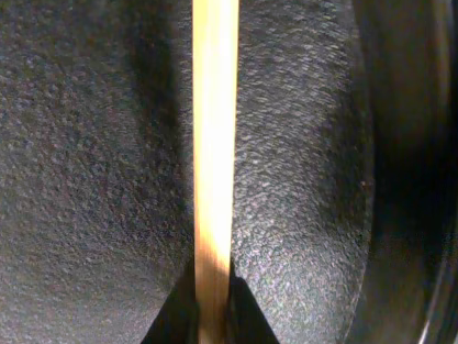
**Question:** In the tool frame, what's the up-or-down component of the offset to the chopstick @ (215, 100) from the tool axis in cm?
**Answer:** The chopstick @ (215, 100) is 5.4cm up.

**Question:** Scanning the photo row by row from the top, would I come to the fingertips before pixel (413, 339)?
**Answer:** Yes.

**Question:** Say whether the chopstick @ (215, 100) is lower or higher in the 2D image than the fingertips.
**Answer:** In the 2D image, the chopstick @ (215, 100) appears higher than the fingertips.

